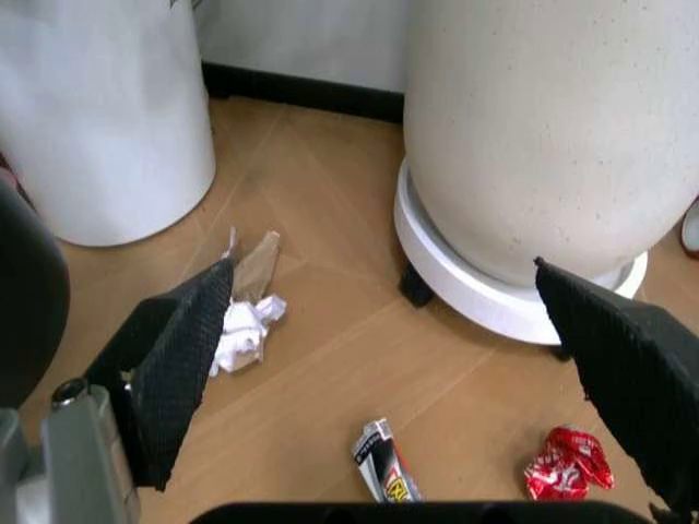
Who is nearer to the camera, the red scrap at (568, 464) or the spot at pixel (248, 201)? the red scrap at (568, 464)
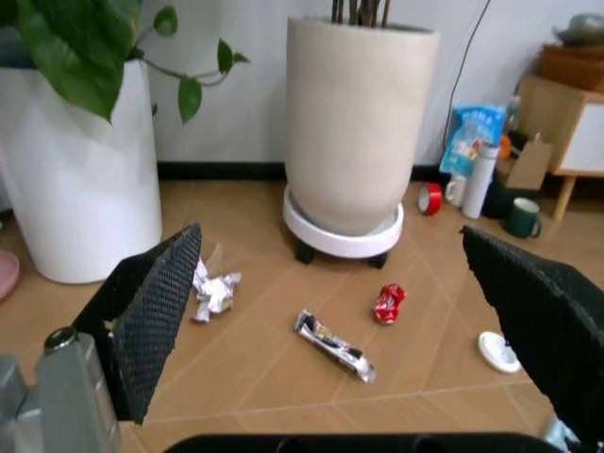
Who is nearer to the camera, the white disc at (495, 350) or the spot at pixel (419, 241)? the white disc at (495, 350)
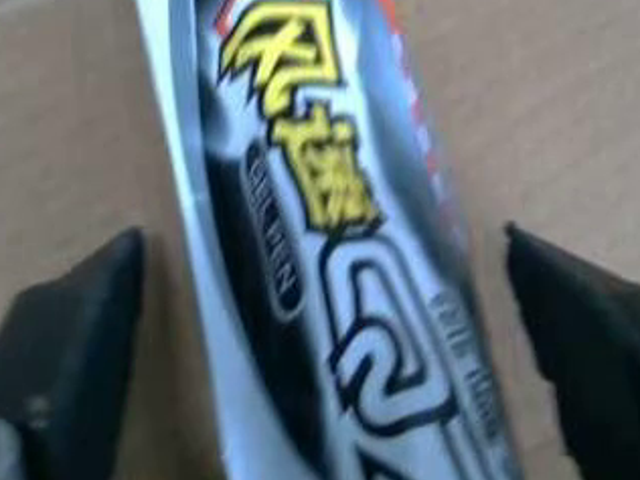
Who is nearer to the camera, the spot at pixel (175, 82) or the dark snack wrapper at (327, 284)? the dark snack wrapper at (327, 284)
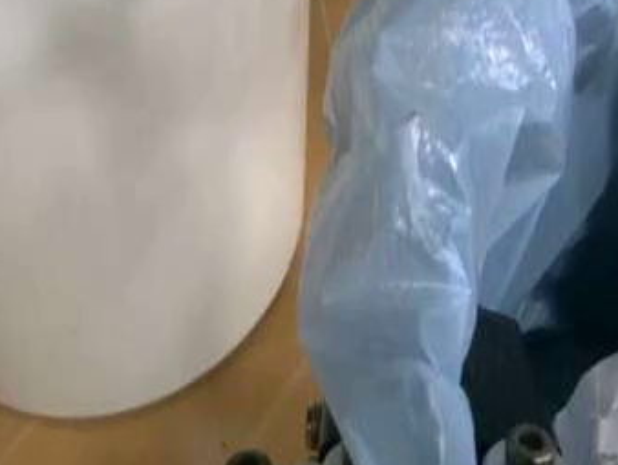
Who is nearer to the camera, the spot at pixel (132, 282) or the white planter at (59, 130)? the white planter at (59, 130)
